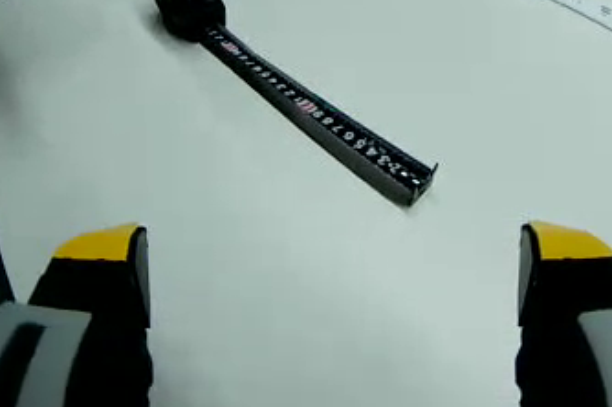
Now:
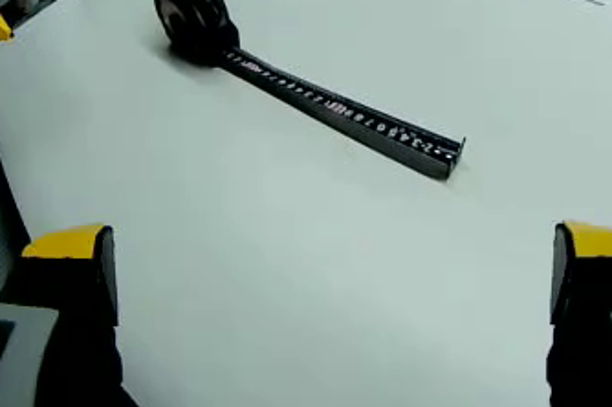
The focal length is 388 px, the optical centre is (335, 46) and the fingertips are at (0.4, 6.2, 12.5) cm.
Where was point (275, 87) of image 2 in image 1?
[250, 73]
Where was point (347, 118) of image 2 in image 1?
[315, 119]
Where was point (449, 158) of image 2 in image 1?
[415, 184]
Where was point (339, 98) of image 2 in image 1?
[312, 95]
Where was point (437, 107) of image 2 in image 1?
[416, 123]
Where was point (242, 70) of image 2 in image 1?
[221, 50]
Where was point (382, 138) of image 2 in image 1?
[347, 149]
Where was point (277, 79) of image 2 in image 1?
[253, 65]
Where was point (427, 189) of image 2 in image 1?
[388, 213]
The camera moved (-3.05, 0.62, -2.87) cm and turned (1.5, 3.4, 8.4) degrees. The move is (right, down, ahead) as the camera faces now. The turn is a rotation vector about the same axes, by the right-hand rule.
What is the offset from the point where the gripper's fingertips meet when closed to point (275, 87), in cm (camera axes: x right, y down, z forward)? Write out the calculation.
In image 1: (250, 73)
Lens distortion: small
With the camera's turn undone = (250, 73) rotated by (-1.5, -3.4, -8.4) degrees = (231, 98)
Disparity in x = 231 − 275 = -44 px
Pixels from centre = 231 − 335 = -104 px
Depth = (focal length × move right − pixels from centre × move ahead) / disparity = (388 × (-3.05) − (-104) × (-2.87)) / (-44) = (-1183.4 − 298.48) / (-44) = -1481.88 / (-44) = 33.7 cm
Right of the camera = (x − centre x) × depth / focal length = (275 − 335) × 33.7 / 388 = -5.2 cm
Down from the camera = (y − centre y) × depth / focal length = (87 − 46) × 33.7 / 388 = 3.6 cm
From the fingertips = (right, down, depth) − fingertips = (-5.2, 3.6, 33.7) − (0.4, 6.2, 12.5) = (-5.6, -2.6, 21.2) cm
Between the fingers? no
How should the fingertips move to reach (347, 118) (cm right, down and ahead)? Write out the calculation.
In image 1: (315, 119)
Lens distortion: small
With the camera's turn undone = (315, 119) rotated by (-1.5, -3.4, -8.4) degrees = (303, 134)
Disparity in x = 303 − 347 = -44 px
Pixels from centre = 303 − 335 = -32 px
Depth = (focal length × move right − pixels from centre × move ahead) / disparity = (388 × (-3.05) − (-32) × (-2.87)) / (-44) = (-1183.4 − 91.84) / (-44) = -1275.24 / (-44) = 29.0 cm
Right of the camera = (x − centre x) × depth / focal length = (347 − 335) × 29.0 / 388 = 0.9 cm
Down from the camera = (y − centre y) × depth / focal length = (118 − 46) × 29.0 / 388 = 5.4 cm
From the fingertips = (right, down, depth) − fingertips = (0.9, 5.4, 29.0) − (0.4, 6.2, 12.5) = (0.5, -0.8, 16.5) cm
Between the fingers? no
